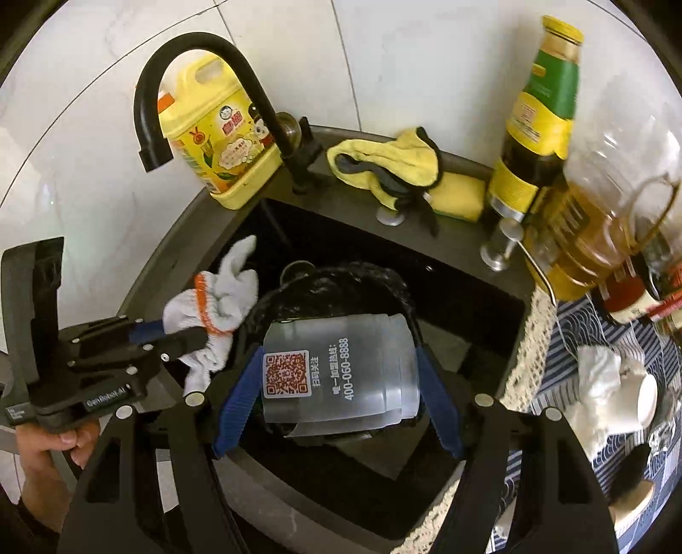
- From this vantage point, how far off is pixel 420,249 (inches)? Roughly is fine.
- Estimated at 12 in.
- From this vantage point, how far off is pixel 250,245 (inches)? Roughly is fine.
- Estimated at 8 in.
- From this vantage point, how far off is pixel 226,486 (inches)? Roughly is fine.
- Estimated at 9 in.
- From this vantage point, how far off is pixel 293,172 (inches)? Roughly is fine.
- Estimated at 13 in.
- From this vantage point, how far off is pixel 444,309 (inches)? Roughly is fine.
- Estimated at 14 in.
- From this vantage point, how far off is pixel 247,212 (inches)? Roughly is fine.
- Estimated at 15 in.
